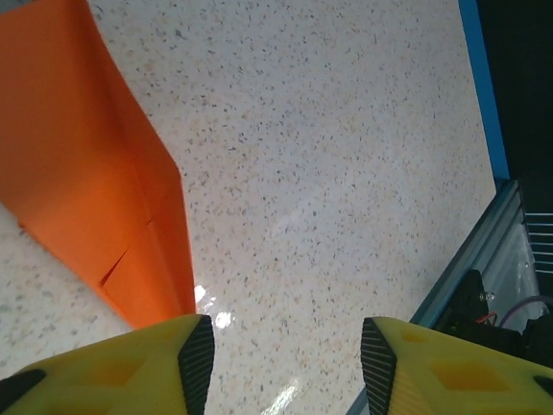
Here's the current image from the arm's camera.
State the lateral offset of the orange paper sheet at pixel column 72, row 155 with respect to the gripper tips.
=> Left 3.7 in.
Could you estimate how far the orange paper sheet is from the camera?
=> 6.3 in.
For alignment with the orange paper sheet, how much vertical motion in the tool frame does the gripper need?
=> Up 0.6 in.
